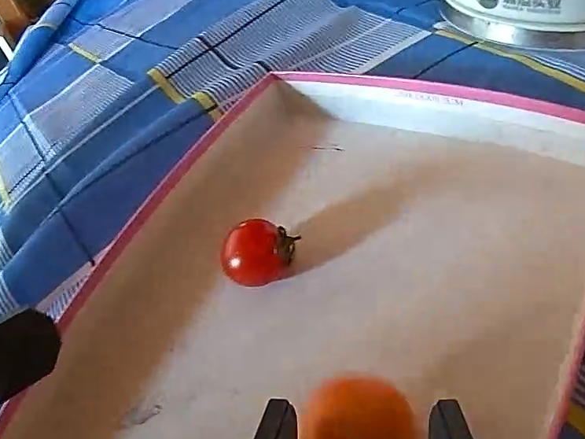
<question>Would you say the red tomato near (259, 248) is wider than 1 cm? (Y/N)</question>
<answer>Y</answer>
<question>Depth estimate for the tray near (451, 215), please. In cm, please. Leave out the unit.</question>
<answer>20.1</answer>
